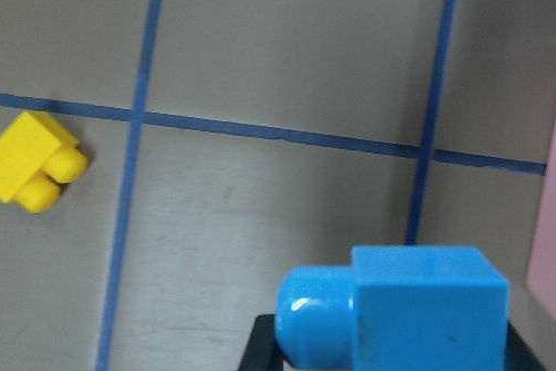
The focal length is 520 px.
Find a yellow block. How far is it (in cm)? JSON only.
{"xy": [35, 152], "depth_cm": 39.1}
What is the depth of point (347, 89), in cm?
43.0
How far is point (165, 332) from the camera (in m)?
0.432
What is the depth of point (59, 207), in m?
0.424
